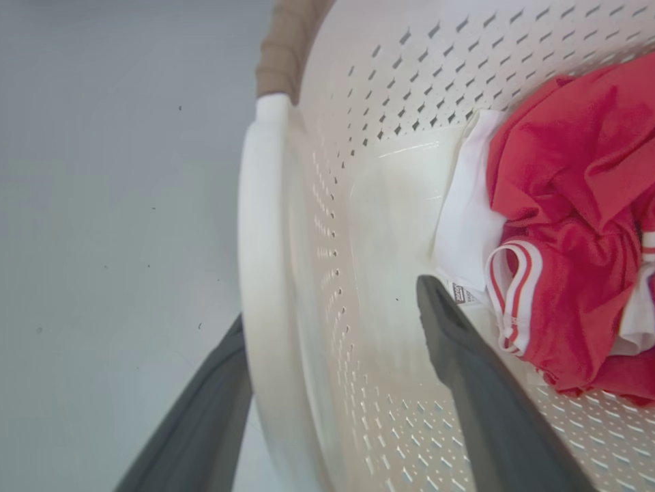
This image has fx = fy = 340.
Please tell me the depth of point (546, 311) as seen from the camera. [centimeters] about 19.1 cm
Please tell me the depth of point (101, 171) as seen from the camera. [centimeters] about 22.9 cm
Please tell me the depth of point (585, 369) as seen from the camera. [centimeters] about 17.4 cm
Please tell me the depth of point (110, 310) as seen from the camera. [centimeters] about 23.2 cm
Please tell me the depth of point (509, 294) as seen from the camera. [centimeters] about 20.1 cm
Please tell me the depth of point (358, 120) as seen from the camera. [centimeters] about 17.0 cm
